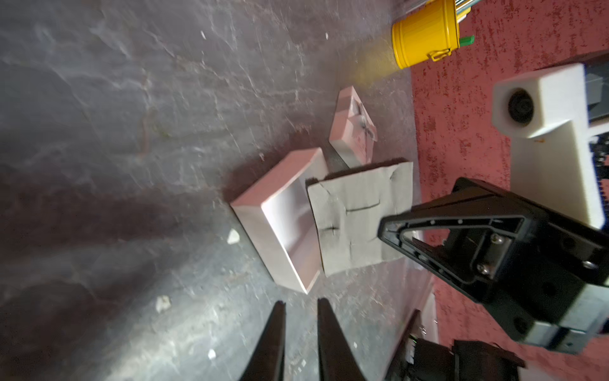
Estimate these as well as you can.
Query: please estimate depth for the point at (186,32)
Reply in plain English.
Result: Roughly 5.0 in.
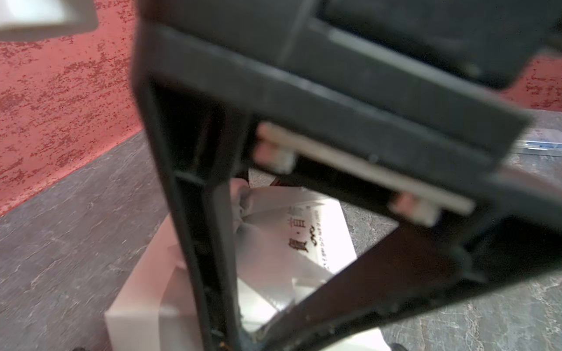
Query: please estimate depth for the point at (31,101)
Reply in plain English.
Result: Roughly 15.9 in.
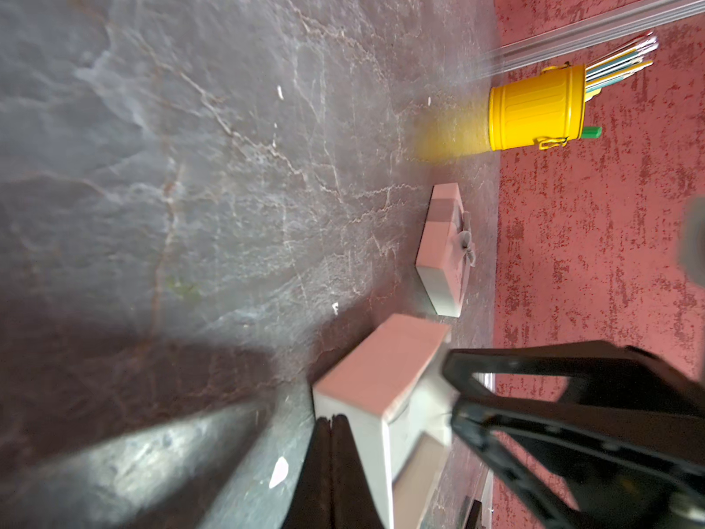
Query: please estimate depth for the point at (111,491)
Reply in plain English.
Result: Roughly 2.3 in.
